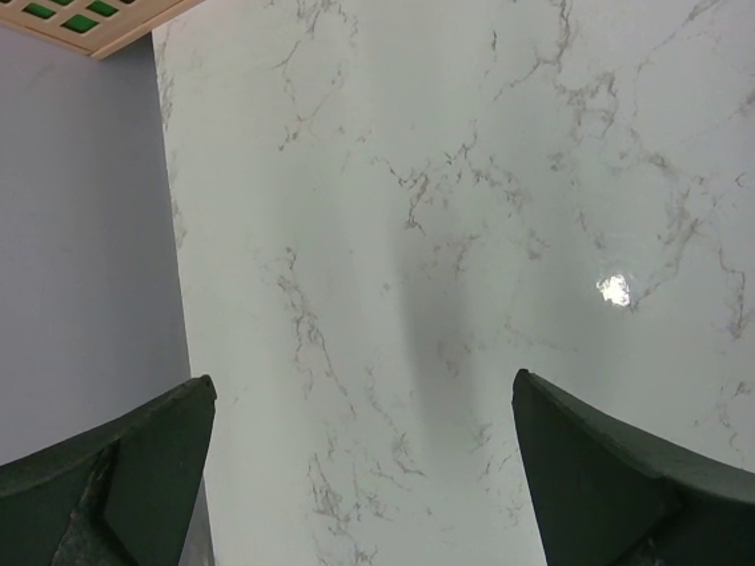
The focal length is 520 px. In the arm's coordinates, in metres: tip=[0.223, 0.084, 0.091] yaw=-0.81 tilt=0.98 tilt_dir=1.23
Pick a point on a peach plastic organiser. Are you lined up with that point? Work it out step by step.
Peach plastic organiser: pixel (95, 27)
Going straight down, the gripper lands at: (474, 358)
Offset right in the picture ~ -0.227 m
Offset up in the picture ~ 0.190 m
Picture right, in the arm's axes = (cos(yaw), sin(yaw)) = (cos(-0.81), sin(-0.81)) = (0.689, -0.724)
Picture up, in the arm's axes = (-sin(yaw), cos(yaw)) = (0.724, 0.689)
Move = offset right * picture right + offset up * picture up = -0.227 * (0.689, -0.724) + 0.190 * (0.724, 0.689) = (-0.019, 0.295) m
Goal = tip + move = (0.223, 0.084) + (-0.019, 0.295) = (0.204, 0.379) m
Length of the move = sqrt((-0.019)**2 + 0.295**2) = 0.296 m
Lined up (within 0.02 m)? 0.296 >= 0.02, so no
